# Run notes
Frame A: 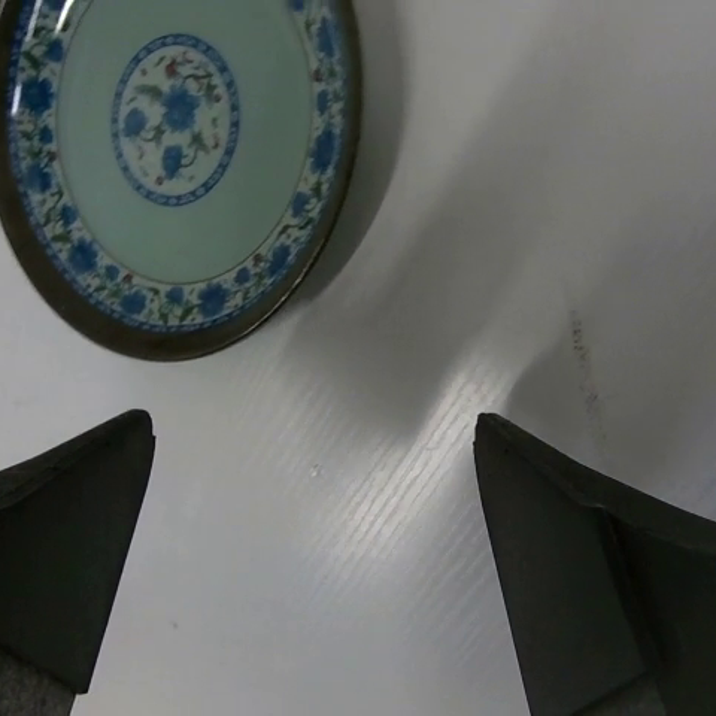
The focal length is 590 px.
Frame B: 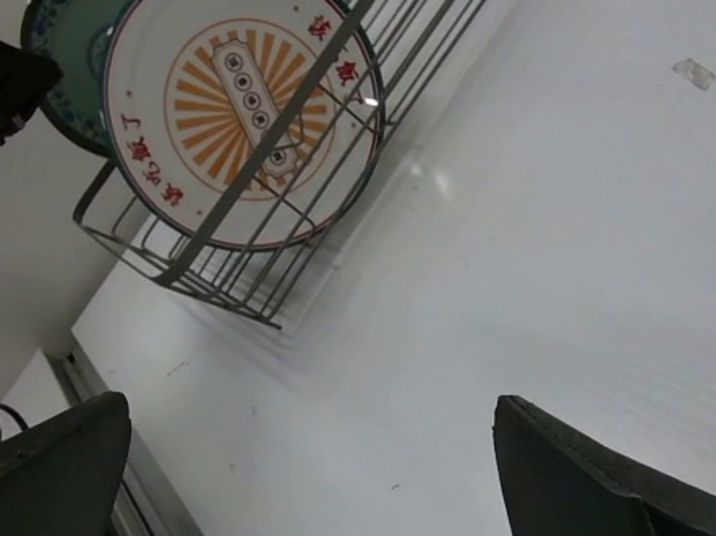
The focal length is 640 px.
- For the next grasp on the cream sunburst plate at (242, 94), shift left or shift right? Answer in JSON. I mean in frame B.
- {"result": "left"}
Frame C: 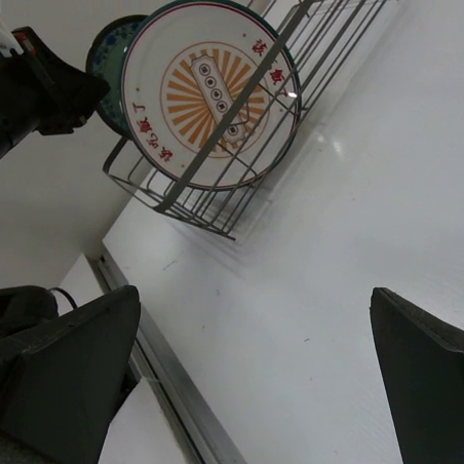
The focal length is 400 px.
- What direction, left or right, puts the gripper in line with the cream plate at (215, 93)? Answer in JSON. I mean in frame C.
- {"result": "left"}
